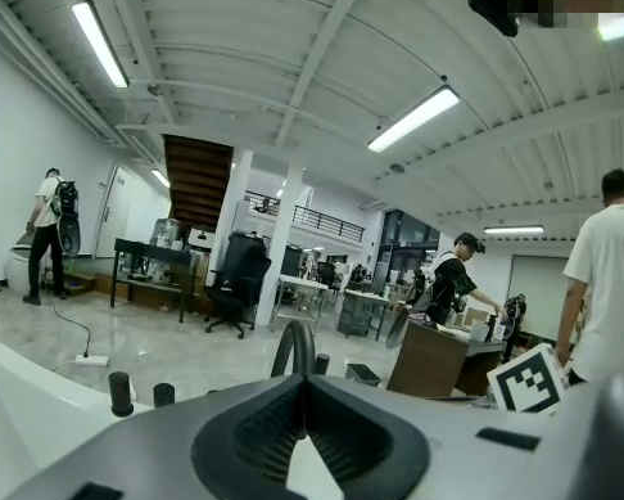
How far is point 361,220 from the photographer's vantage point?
583.1cm

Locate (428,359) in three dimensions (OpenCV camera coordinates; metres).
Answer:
(0.755, 0.669, 1.019)

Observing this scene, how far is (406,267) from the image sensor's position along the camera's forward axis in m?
5.071

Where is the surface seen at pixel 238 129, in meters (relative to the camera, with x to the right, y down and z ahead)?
(-1.086, -1.874, 2.681)

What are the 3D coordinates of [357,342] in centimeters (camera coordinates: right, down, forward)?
(76.5, 149.5, 291.0)

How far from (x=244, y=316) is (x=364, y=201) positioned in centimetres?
474.7

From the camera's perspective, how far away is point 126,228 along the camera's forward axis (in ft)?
11.423

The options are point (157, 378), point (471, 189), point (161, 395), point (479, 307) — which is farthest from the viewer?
point (479, 307)

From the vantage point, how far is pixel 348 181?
345.2 cm

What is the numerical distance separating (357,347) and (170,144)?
4.740m

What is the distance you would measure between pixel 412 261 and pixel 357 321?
278.9cm

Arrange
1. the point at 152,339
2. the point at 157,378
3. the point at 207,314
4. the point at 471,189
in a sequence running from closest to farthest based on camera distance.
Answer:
the point at 157,378, the point at 152,339, the point at 207,314, the point at 471,189

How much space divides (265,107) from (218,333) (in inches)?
115.81

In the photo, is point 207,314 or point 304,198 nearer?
point 207,314

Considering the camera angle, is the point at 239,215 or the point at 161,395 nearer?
the point at 161,395

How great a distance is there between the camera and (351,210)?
580.2 centimetres

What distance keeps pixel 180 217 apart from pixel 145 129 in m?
2.255

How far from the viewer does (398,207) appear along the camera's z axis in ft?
12.475

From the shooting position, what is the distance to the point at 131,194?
351.6 cm

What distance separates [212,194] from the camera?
3817 mm

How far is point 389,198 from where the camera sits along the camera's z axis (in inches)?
146.71

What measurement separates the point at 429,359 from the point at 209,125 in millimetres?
3780

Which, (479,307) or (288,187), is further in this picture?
(479,307)
